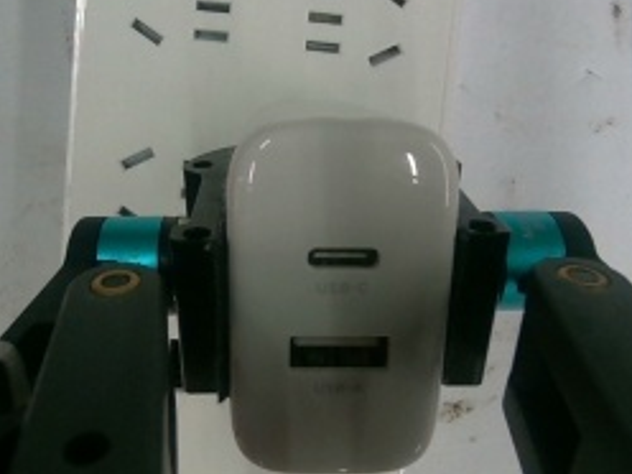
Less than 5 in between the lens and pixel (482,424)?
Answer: No
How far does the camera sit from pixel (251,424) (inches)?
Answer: 3.6 in
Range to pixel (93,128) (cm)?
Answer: 12.1 cm
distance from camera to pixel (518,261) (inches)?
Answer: 3.5 in
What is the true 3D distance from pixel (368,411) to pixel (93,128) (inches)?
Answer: 3.3 in
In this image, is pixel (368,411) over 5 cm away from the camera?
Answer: Yes
